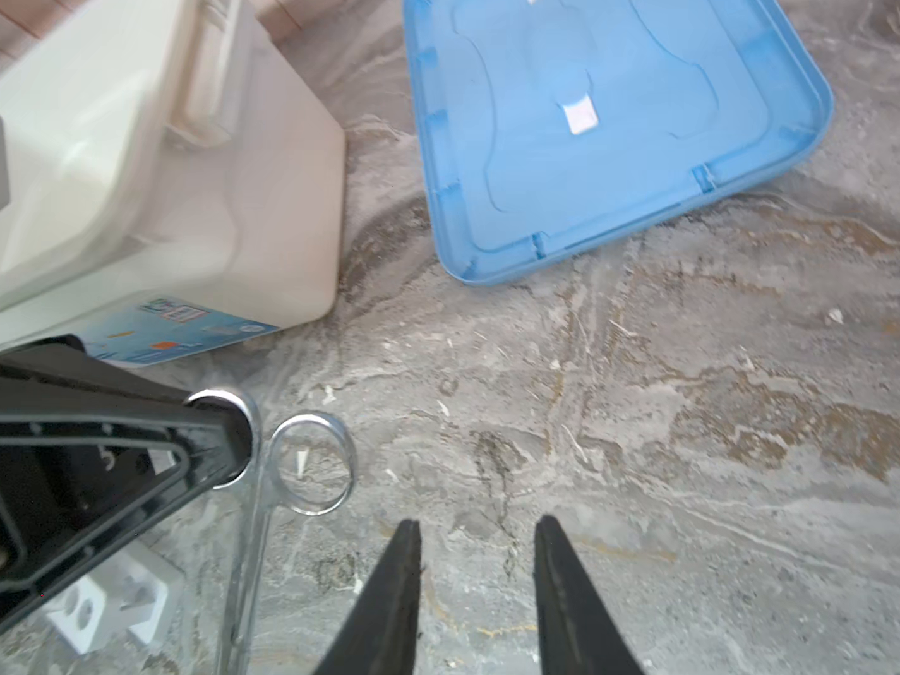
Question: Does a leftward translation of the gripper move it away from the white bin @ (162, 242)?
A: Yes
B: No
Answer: B

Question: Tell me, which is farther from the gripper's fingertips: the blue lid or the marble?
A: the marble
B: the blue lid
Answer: B

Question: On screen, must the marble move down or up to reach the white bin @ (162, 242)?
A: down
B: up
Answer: B

